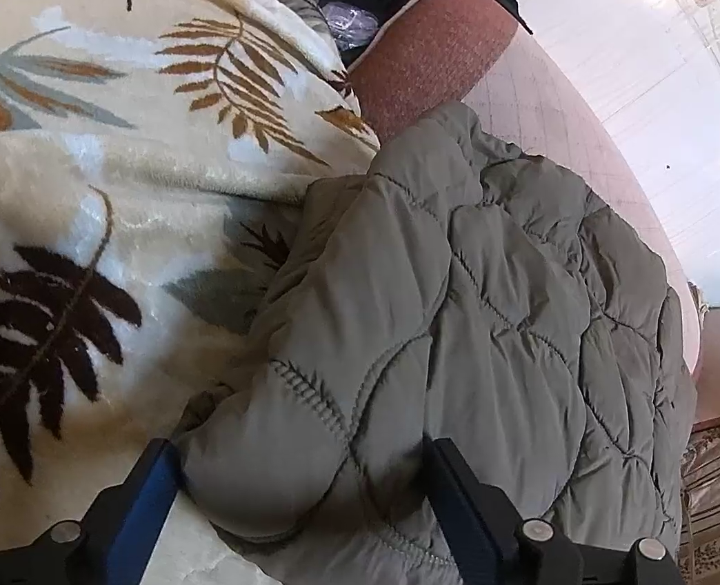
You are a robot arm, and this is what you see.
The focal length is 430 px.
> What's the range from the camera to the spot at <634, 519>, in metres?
0.158 m
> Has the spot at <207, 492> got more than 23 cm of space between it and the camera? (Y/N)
N
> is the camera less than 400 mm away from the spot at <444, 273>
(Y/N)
Y
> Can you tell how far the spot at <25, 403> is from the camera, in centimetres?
10.1 cm
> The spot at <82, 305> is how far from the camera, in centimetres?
13.1 cm
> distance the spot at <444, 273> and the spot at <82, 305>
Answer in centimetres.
13.6 cm
